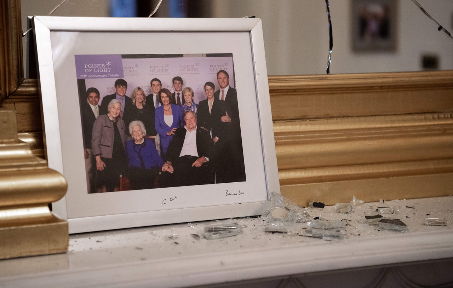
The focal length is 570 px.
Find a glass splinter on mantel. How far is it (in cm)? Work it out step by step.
Pixel: (284, 211)
Endpoints: (270, 207), (311, 217)
Size in pixels = √((311 - 270)² + (217 - 207)²) = 42 px
True size ≈ 6.9 cm
Depth = focal length · true size / size in pixels = 570 · 6.9 / 42 = 93.6 cm
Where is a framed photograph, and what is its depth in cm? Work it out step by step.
Pixel: (133, 111)
Endpoints: (39, 82), (274, 156)
Size in pixels = √((274 - 39)² + (156 - 82)²) = 246 px
True size ≈ 40.1 cm
Depth = focal length · true size / size in pixels = 570 · 40.1 / 246 = 92.9 cm
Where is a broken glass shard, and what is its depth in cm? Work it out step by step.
Pixel: (322, 234)
Endpoints: (300, 232), (344, 236)
Size in pixels = √((344 - 300)² + (236 - 232)²) = 44 px
True size ≈ 6.2 cm
Depth = focal length · true size / size in pixels = 570 · 6.2 / 44 = 80.3 cm
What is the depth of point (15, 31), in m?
0.911
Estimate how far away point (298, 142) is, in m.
1.061
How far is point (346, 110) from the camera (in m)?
1.100
